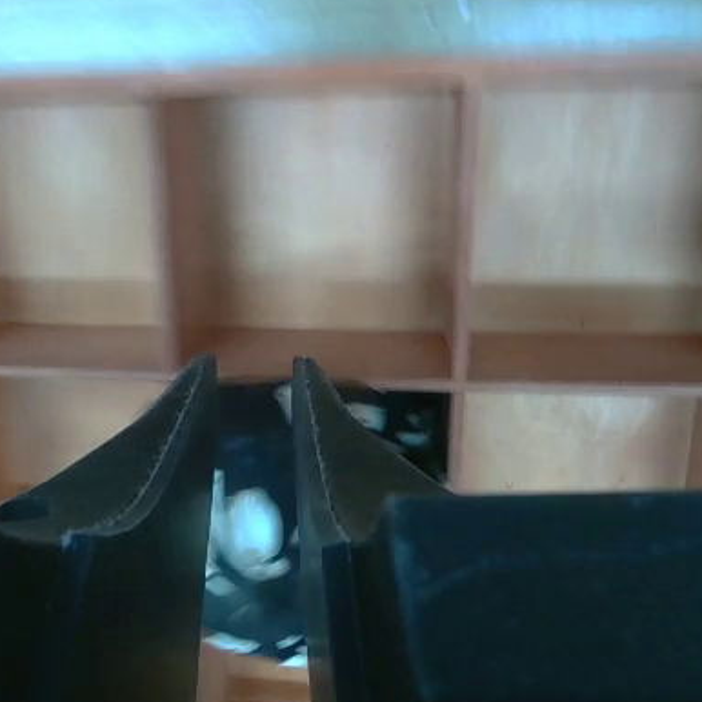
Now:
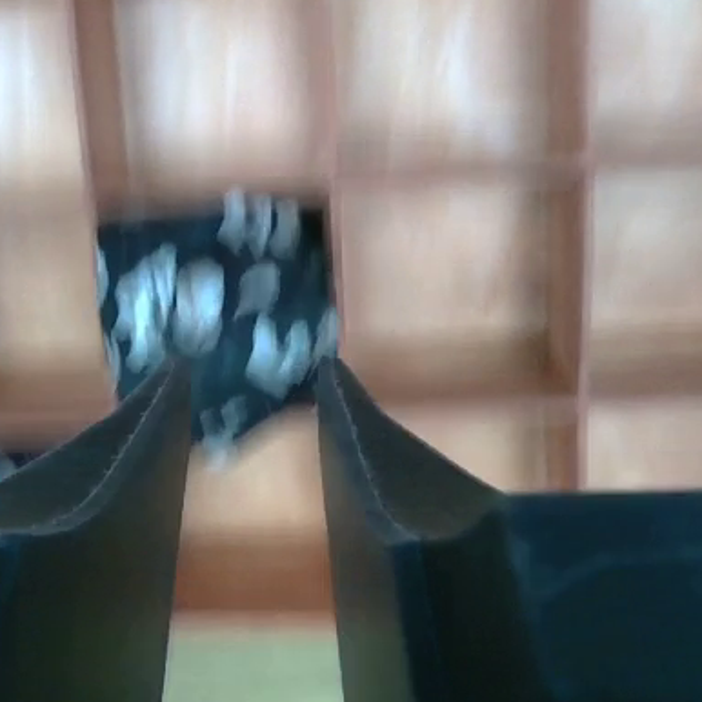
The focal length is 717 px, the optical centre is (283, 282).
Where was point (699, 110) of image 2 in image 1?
out of view
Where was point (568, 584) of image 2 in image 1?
on the gripper
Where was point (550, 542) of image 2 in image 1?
on the gripper
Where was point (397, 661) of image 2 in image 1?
on the gripper
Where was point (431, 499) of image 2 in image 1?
on the gripper
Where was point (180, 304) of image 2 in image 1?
moved
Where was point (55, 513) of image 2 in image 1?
on the gripper
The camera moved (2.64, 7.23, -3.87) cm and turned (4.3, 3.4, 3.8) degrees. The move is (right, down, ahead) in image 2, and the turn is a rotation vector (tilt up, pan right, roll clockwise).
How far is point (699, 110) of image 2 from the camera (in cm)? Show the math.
Match in image 1: out of view, so can't triangulate
Estimated depth: about 26.8 cm
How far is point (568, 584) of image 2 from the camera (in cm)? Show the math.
Match in image 1: it moves with the camera, so can't triangulate
Estimated depth: about 3.1 cm
